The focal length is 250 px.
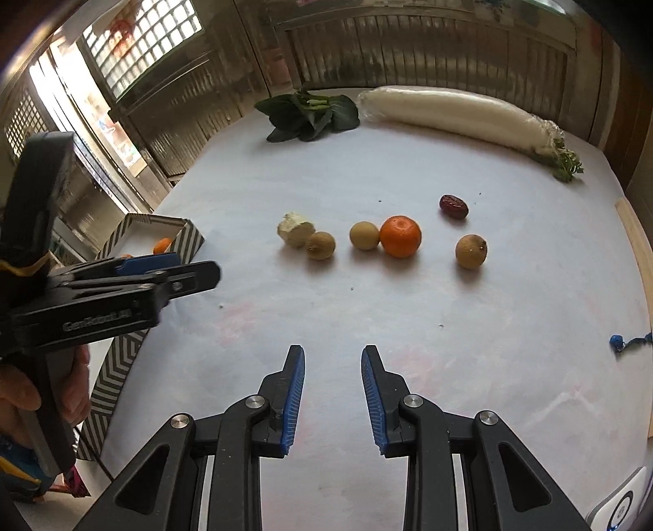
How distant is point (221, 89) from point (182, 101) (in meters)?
0.19

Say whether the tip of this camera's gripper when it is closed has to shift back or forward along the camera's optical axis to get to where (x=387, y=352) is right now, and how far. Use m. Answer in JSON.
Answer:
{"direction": "forward", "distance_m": 0.035}

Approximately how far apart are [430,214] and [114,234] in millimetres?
472

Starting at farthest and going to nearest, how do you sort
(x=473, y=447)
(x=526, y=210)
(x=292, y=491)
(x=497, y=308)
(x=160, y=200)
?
1. (x=160, y=200)
2. (x=526, y=210)
3. (x=497, y=308)
4. (x=292, y=491)
5. (x=473, y=447)

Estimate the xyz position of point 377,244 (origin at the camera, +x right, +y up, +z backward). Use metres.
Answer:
(0.039, 0.037, -0.198)

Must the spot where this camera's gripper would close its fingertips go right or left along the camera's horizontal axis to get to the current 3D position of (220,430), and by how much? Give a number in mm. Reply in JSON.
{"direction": "left", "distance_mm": 33}

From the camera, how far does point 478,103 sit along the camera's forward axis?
0.709 feet

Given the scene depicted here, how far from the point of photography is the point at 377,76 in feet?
1.29

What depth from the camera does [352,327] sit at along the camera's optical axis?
179 millimetres

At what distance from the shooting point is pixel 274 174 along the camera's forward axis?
306 mm

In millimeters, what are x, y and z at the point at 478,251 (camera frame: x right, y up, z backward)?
(111, 28, -163)

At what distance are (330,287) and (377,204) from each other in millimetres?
100

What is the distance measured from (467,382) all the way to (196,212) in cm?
36.8

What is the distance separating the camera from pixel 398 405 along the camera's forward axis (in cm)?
7.6

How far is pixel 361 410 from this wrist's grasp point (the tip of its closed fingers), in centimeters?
5.0

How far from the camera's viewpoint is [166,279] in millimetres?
118

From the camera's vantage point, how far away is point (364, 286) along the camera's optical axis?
19.4 centimetres

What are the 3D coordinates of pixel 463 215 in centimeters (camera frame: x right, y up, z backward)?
(12.2, 6.6, -19.7)

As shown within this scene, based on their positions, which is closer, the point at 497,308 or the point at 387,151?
the point at 497,308

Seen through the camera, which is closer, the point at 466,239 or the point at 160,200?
the point at 466,239

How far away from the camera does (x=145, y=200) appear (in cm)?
151.6

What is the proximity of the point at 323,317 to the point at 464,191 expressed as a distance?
0.634ft

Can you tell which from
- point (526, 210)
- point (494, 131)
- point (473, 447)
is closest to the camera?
point (473, 447)

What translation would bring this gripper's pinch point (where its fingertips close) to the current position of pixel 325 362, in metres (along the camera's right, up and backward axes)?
(-0.003, -0.014, -0.041)

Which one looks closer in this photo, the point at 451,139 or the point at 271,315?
the point at 271,315

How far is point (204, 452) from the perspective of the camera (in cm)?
6.2

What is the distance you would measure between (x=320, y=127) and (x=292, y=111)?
6.8 centimetres
